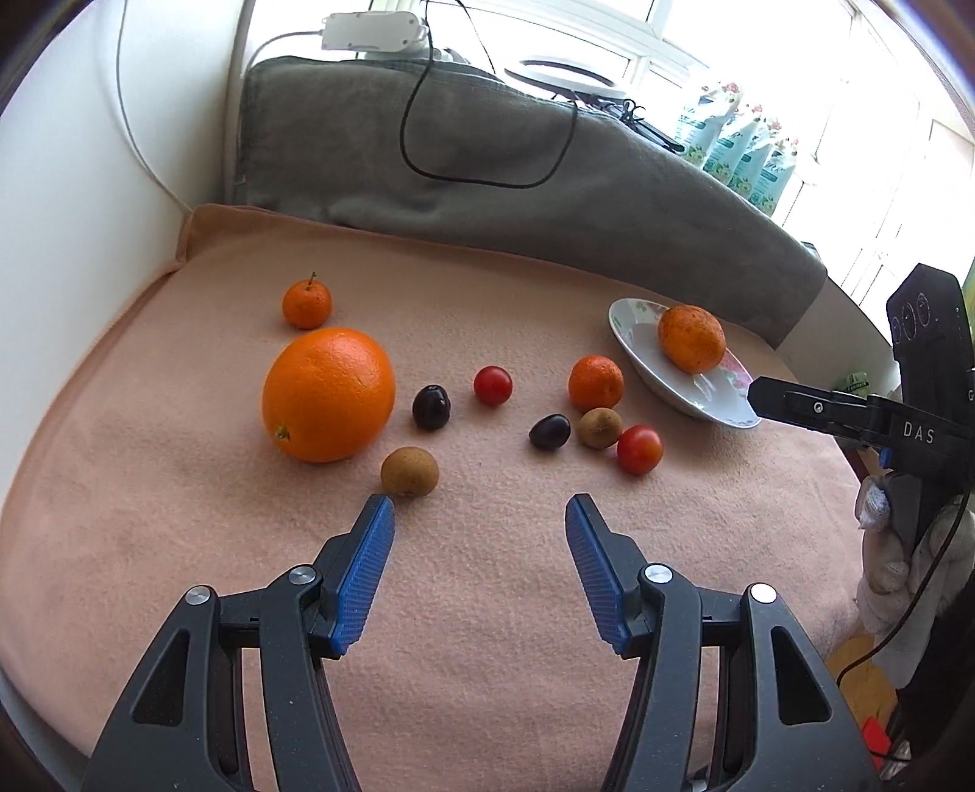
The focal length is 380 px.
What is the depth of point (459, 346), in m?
0.272
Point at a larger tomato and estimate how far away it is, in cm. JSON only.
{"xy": [639, 449], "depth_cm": 21.6}
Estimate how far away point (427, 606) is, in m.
0.142
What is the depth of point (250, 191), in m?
0.292
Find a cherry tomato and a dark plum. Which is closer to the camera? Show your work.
Cherry tomato: at (493, 385), depth ~ 22.9 cm
Dark plum: at (432, 407), depth ~ 20.8 cm
Depths: 20.8 < 22.9
Closer to the camera: dark plum
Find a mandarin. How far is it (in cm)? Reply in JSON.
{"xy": [595, 383], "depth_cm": 24.0}
